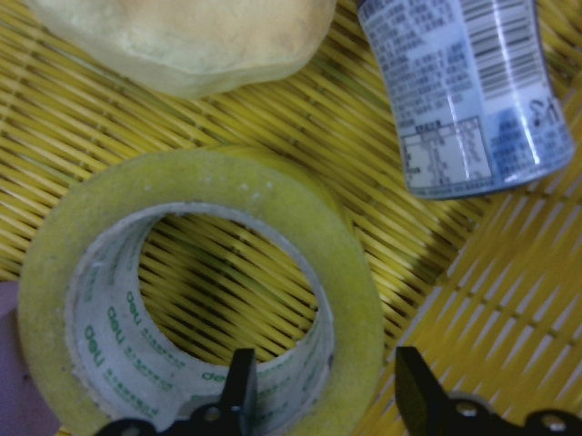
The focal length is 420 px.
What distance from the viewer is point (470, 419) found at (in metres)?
0.11

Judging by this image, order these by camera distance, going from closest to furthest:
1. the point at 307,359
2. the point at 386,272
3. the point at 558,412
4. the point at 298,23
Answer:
the point at 558,412
the point at 298,23
the point at 307,359
the point at 386,272

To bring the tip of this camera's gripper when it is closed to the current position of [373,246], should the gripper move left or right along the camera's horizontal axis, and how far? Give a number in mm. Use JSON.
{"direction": "right", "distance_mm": 20}

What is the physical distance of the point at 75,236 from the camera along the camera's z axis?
0.12m

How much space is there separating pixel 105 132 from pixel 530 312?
0.16m

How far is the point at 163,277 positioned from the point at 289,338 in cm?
5.8

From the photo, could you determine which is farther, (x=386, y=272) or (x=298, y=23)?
(x=386, y=272)

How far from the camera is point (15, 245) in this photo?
0.17 metres

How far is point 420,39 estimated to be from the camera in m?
0.11

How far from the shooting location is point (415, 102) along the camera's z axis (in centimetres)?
11.9

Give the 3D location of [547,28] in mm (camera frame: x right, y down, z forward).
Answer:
(89, -66, 146)

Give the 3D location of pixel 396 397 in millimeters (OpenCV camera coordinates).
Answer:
(32, 54, 128)

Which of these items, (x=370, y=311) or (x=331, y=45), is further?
(x=331, y=45)

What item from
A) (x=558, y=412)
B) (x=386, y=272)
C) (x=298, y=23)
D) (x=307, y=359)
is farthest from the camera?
(x=386, y=272)

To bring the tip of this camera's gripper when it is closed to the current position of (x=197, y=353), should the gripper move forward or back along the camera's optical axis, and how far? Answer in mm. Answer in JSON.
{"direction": "forward", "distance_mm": 19}

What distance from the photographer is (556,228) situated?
0.14m

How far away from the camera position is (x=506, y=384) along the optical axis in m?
0.13

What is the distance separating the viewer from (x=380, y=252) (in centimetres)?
16.9

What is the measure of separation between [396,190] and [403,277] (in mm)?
36

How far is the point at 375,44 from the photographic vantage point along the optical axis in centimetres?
12.4

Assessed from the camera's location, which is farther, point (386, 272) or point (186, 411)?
point (386, 272)

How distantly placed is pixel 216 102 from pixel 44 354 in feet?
0.34

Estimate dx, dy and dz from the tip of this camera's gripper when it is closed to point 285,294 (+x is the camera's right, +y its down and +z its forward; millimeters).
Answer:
(-15, -27, 13)

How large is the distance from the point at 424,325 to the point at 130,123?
14.0 cm

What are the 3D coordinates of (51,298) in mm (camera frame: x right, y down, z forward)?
(-71, 23, 125)

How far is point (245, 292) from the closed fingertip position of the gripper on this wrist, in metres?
0.04

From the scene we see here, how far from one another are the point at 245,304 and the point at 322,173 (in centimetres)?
6.3
